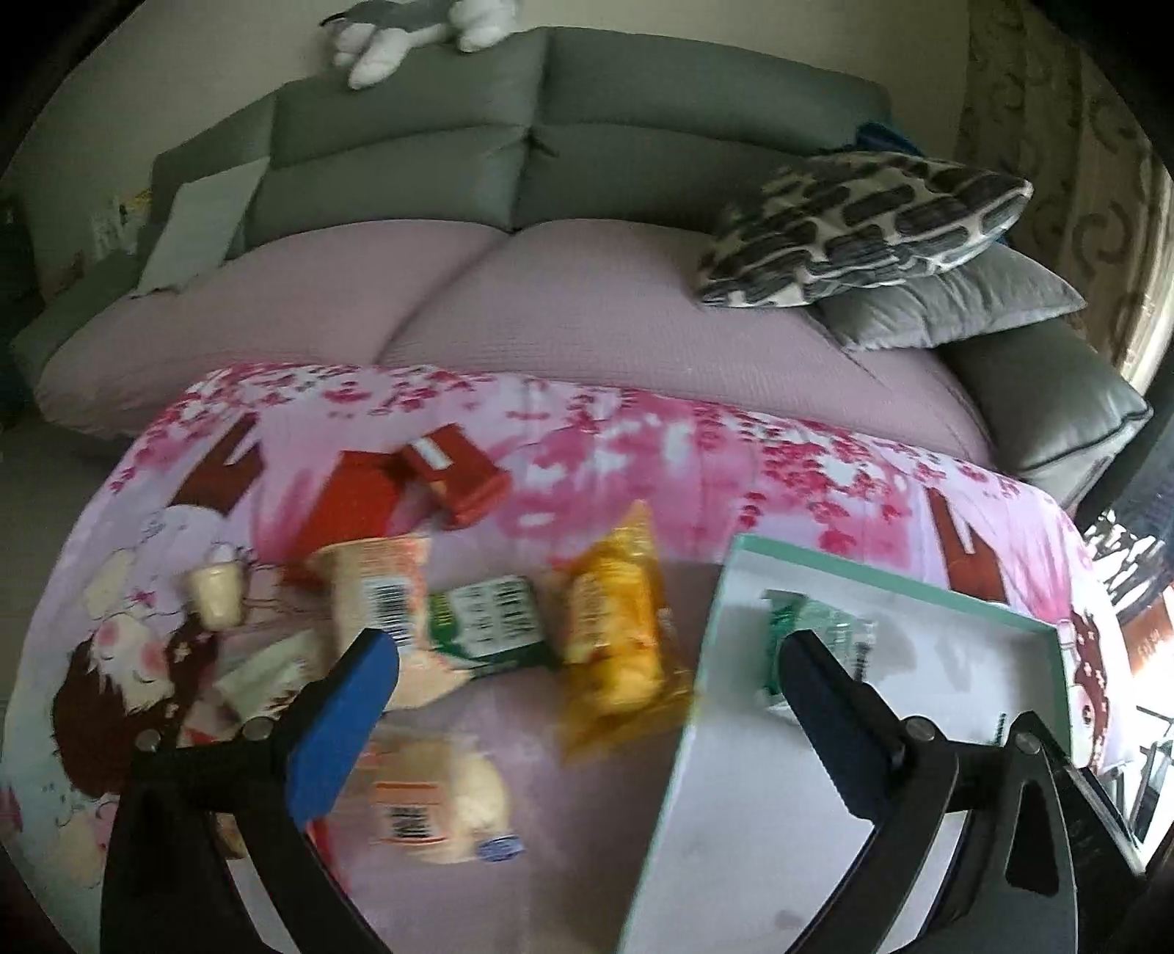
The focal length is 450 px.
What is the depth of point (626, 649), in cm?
17.9
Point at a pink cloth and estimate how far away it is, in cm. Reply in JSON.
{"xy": [580, 299], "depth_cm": 46.4}
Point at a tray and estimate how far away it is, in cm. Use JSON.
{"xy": [756, 836], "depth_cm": 15.8}
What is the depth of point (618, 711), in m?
0.18
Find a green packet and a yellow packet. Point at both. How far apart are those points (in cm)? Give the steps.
Green packet: pixel (486, 627), depth ≈ 20.4 cm
Yellow packet: pixel (629, 680), depth ≈ 17.5 cm
Gap in the image plane ≈ 6.6 cm
Depth gap = 20.4 − 17.5 = 2.9 cm
Distance = √(gap in the image plane² + depth gap²) = √(6.6² + 2.9²) = 7.2 cm
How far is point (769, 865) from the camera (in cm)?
14.7
